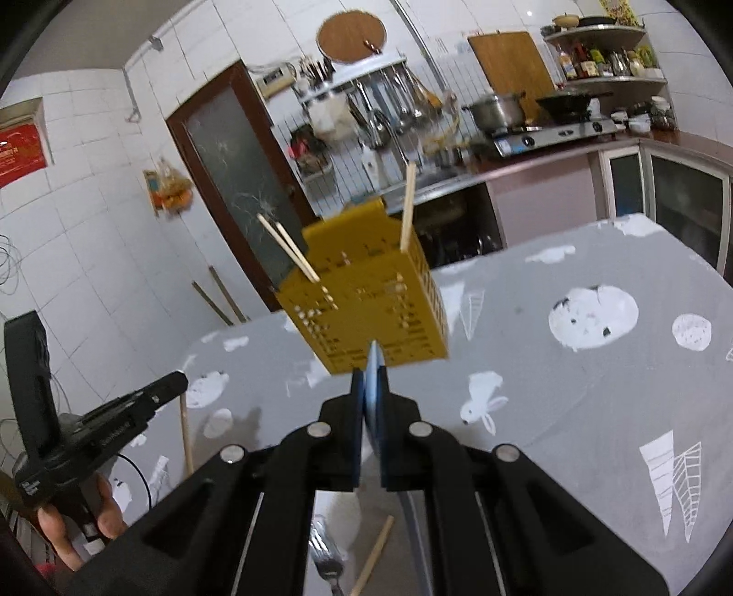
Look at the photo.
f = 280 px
Is it more than 3 m from the camera to pixel (292, 76)? -> nope
checking depth order, pixel (484, 260) or pixel (159, 212) nearer the camera? Tell me briefly. -> Comparing pixel (484, 260) with pixel (159, 212), the nearer to the camera is pixel (484, 260).
whether pixel (155, 454) is farther from the viewer than pixel (288, 138) -> nope
How far does pixel (546, 276) sit from pixel (194, 285)? Round it. Tell me briefly. -> Straight-line distance, pixel (194, 285) to pixel (546, 276): 1.84 m.
How much extra depth does pixel (194, 285) have over pixel (546, 276)? Round it. Tell me briefly. -> The additional distance from the camera to pixel (194, 285), beyond pixel (546, 276), is 1.26 m.
